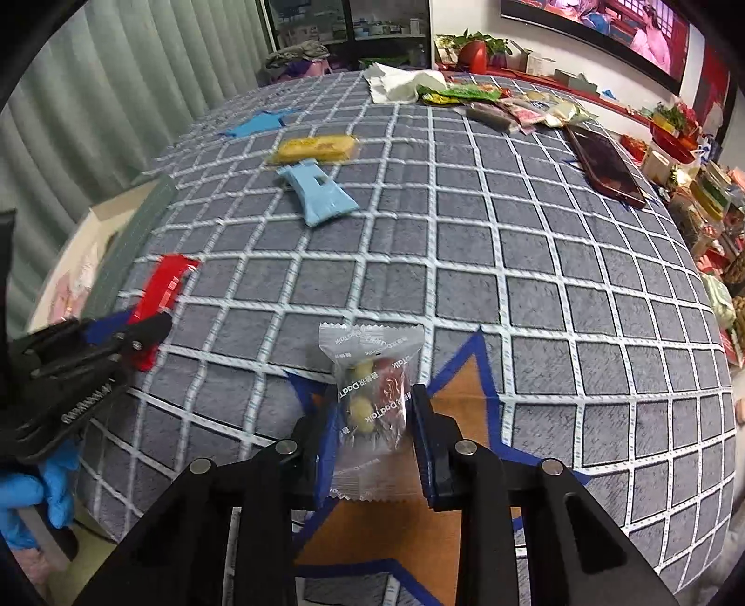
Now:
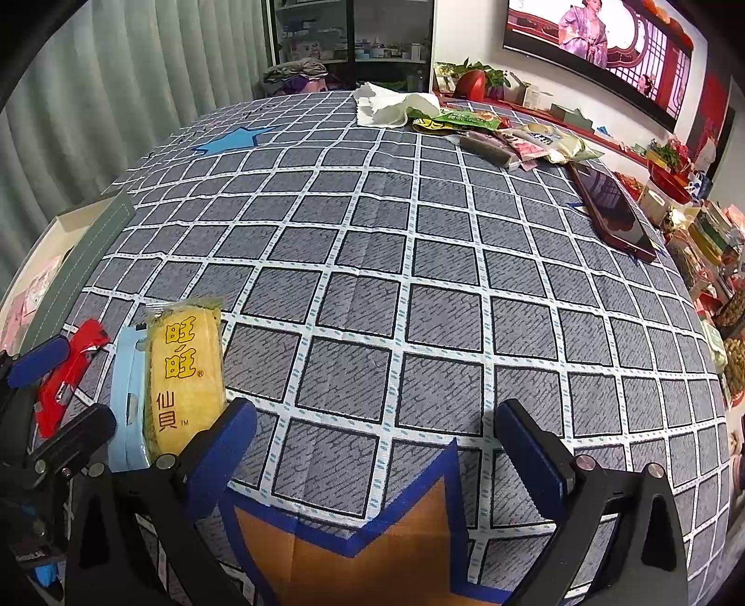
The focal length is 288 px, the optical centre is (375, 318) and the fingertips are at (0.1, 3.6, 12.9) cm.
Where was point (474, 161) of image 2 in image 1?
[479, 129]
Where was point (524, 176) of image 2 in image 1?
[524, 139]
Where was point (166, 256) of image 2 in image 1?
[223, 221]
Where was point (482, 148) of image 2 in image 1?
[486, 117]
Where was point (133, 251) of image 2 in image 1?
[186, 221]
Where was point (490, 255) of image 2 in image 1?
[497, 200]
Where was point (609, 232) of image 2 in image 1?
[601, 183]
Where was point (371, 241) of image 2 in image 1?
[402, 195]
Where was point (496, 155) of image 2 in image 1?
[498, 122]
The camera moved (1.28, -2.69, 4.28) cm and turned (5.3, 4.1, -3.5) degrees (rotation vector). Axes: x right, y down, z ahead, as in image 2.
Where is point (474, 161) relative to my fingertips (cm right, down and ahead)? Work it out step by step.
Match in image 1: (479, 129)
Lens distortion: too large to triangulate
Estimated depth ≈ 23.8 cm
Right of the camera ≈ 9.6 cm
Down from the camera ≈ -15.2 cm
Offset = (right, down, depth) - fingertips = (9.6, -15.2, 23.8) - (0.1, 3.6, 12.9) = (9.5, -18.8, 10.9) cm
Would closing now pinch that exact spot? no
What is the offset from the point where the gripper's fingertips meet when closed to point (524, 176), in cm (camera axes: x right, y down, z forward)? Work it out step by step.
Match in image 1: (524, 139)
Lens distortion: too large to triangulate
Estimated depth ≈ 23.0 cm
Right of the camera ≈ 14.6 cm
Down from the camera ≈ -13.9 cm
Offset = (right, down, depth) - fingertips = (14.6, -13.9, 23.0) - (0.1, 3.6, 12.9) = (14.5, -17.5, 10.1) cm
Would closing now pinch that exact spot? no
